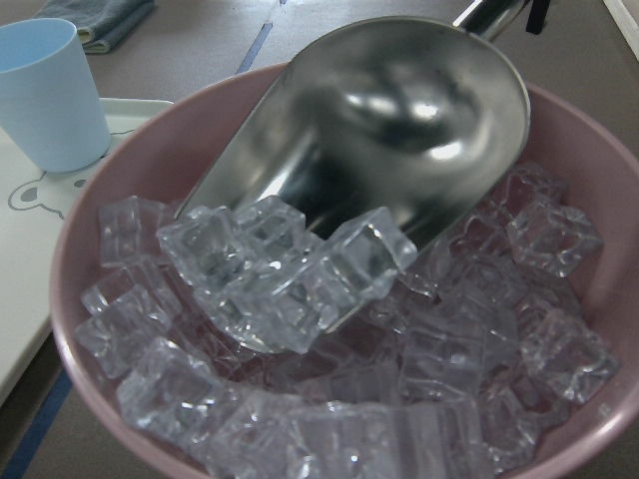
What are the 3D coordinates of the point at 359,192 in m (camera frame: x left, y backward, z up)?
(-0.016, -0.191, 0.021)

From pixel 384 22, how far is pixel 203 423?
17.3 cm

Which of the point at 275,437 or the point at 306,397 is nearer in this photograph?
the point at 275,437

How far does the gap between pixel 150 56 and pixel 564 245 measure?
42.8 cm

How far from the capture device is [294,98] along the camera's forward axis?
20.0cm

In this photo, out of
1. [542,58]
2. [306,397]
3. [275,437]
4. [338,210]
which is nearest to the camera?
[275,437]

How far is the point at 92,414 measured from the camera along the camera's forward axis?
21.5cm

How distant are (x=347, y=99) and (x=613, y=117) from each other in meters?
0.244

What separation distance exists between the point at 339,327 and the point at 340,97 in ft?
0.327

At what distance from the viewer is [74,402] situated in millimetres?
220

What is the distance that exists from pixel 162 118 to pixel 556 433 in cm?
19.7

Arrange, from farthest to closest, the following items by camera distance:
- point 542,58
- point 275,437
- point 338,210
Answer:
point 542,58
point 338,210
point 275,437

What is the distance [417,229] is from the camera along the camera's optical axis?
17.6cm

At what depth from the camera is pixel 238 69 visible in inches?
16.92

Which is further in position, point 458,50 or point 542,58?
point 542,58

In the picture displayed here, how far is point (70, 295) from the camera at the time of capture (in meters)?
0.163

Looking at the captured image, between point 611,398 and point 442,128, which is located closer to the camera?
point 611,398

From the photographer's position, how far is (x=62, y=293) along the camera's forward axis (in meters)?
0.160

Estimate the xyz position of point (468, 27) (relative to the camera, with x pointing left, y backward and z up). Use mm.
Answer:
(-64, -200, 93)

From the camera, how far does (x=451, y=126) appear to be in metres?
0.190

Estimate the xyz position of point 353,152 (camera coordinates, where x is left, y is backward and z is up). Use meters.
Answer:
(-0.014, -0.197, 0.038)

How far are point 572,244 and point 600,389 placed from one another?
6.9cm

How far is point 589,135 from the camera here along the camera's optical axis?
0.192 m
